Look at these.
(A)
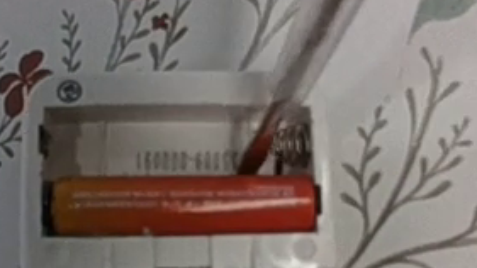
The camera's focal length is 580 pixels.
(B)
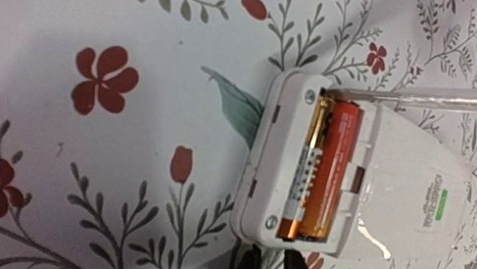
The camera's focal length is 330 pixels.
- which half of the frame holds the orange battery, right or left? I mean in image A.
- Left
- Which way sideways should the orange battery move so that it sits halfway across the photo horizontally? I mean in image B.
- Left
